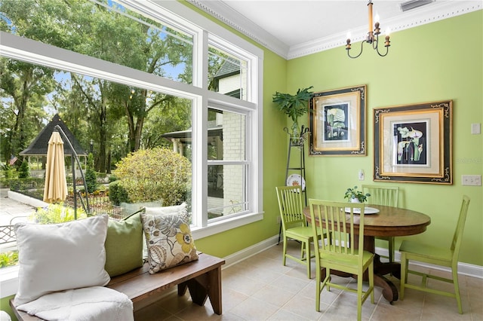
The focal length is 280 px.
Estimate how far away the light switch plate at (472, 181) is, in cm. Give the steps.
Edges: (461, 180), (481, 180)
Actual span: about 22.8 cm
Span in pixels = 481 - 461 = 20 px
Depth = focal length * actual span / span in pixels = 280 * 22.8 / 20 = 319.2 cm
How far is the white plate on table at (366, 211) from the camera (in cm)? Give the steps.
Edges: (344, 210), (379, 210)
Actual span: about 35.4 cm
Span in pixels = 379 - 344 = 35 px
Depth = focal length * actual span / span in pixels = 280 * 35.4 / 35 = 283.2 cm
